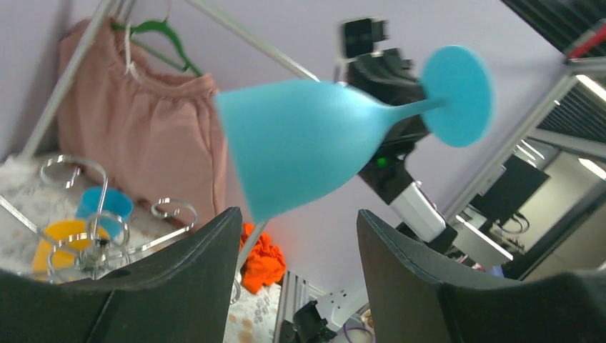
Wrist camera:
farther from viewpoint the point at (478,249) vs the point at (143,121): point at (478,249)
the point at (475,18) depth from viewpoint (centimetres): 78
spatial distance the point at (478,249) to the point at (475,18) (centimetres): 83
proximity winner the point at (146,212) vs the point at (313,289): point at (146,212)
distance between the point at (146,212) and the point at (143,121) (centimetres): 30
camera range to the point at (311,204) (centimetres): 91
